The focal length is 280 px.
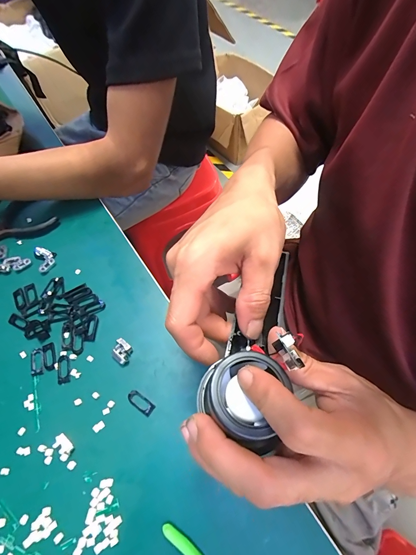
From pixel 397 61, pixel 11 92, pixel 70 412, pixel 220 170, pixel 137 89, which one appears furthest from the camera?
pixel 220 170

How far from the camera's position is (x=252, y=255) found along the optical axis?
0.194 meters

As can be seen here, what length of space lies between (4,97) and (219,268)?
2.363 feet

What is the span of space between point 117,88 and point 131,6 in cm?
7.7

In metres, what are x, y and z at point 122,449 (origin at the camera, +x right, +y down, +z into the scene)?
(-0.078, 0.156, 0.256)

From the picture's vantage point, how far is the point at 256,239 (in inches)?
7.58

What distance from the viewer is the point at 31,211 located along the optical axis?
0.393m

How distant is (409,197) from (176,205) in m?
0.610

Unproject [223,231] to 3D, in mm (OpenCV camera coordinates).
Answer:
(10, -31, 189)

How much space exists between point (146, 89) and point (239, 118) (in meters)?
0.967

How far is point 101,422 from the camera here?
26.6cm

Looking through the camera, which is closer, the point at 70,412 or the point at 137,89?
the point at 70,412

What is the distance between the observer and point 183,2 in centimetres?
31.5

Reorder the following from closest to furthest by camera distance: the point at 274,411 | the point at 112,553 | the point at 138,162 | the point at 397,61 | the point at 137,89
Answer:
the point at 274,411 < the point at 397,61 < the point at 112,553 < the point at 137,89 < the point at 138,162

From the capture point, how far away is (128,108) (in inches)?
13.52

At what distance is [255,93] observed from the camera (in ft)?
4.743

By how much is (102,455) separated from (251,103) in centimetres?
155.1

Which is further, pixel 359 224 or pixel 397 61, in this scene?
pixel 359 224

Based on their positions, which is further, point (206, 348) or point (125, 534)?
point (125, 534)

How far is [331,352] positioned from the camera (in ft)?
1.133

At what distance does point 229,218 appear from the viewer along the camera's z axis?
196 mm

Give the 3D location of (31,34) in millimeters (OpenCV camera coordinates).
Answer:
(-637, -879, 1019)

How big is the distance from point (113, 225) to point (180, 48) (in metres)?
0.230
